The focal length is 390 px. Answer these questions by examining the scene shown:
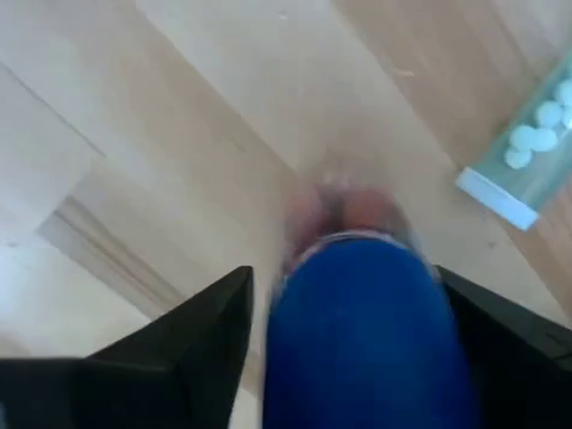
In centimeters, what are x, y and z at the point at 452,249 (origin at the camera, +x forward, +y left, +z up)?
(14.8, -6.5, -1.4)

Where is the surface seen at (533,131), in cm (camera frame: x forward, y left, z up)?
(12.0, -7.9, 2.6)

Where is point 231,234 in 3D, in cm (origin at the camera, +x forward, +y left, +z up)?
(14.7, 2.0, -0.7)

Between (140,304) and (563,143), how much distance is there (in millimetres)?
167

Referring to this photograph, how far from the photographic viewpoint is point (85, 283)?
15.9 cm

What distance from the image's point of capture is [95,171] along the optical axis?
13.8cm

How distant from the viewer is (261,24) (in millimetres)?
116

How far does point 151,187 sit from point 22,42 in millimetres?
57

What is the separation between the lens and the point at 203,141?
0.433 ft

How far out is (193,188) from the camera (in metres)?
0.140

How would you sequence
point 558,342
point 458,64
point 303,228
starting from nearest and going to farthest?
point 558,342 < point 458,64 < point 303,228

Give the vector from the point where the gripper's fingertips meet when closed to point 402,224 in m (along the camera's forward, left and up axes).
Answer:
(0.036, -0.028, 0.015)

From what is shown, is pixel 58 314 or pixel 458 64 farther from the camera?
pixel 58 314

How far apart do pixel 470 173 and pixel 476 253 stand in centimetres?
3.7

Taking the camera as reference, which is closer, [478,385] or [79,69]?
[478,385]

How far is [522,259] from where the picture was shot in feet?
0.491

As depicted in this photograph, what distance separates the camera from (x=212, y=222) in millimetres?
145

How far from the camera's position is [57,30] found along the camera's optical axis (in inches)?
4.66

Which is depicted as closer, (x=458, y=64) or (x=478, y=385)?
(x=478, y=385)

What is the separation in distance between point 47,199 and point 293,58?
3.97 inches

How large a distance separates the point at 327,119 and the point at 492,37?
0.056 metres

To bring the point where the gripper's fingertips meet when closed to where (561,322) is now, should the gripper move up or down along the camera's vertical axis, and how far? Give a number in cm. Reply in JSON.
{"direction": "down", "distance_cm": 2.8}

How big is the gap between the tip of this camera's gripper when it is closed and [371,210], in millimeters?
42

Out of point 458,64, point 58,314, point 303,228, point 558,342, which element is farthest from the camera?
point 58,314

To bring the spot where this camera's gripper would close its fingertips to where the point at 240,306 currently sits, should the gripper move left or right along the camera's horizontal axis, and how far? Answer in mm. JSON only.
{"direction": "left", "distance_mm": 26}

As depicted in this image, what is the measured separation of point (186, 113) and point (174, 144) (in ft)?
0.038

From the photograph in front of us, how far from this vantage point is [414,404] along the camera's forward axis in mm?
67
